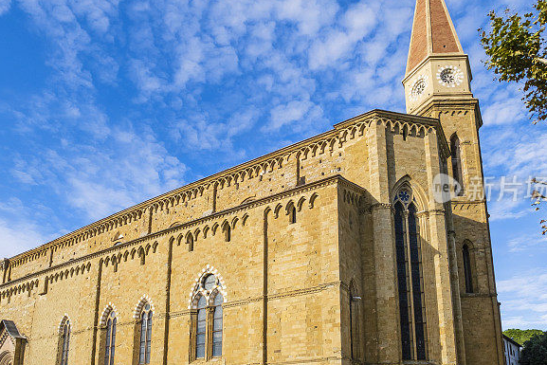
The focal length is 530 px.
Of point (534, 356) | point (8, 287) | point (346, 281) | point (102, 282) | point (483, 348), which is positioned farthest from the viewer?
point (534, 356)

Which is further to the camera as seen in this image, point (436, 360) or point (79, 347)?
point (79, 347)

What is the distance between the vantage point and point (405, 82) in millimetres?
31860

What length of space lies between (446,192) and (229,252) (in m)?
10.1

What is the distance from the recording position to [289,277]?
20.9m

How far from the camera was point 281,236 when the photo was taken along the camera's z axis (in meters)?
21.8

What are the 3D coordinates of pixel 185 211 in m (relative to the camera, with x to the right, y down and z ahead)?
(-5.03, 1.68, 30.19)

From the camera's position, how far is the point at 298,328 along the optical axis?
1998 cm

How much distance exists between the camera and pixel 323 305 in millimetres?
19365

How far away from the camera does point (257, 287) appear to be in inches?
853

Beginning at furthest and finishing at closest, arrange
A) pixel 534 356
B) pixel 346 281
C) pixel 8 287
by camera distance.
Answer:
pixel 534 356 > pixel 8 287 > pixel 346 281

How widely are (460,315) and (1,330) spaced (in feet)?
95.3

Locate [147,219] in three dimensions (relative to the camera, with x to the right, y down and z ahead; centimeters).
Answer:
(-764, 225, 3203)

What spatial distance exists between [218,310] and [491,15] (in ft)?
54.9

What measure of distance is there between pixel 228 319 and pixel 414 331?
7593 mm

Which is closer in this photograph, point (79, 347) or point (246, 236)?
point (246, 236)

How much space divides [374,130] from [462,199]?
743 cm

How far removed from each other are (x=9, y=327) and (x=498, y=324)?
29405 millimetres

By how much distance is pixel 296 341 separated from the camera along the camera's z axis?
19.9m

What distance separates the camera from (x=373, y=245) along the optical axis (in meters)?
21.8

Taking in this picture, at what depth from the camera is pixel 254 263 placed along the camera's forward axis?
72.5 feet

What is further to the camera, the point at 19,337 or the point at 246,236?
the point at 19,337

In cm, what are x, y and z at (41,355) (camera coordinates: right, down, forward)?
(-1395, 1043, 3154)
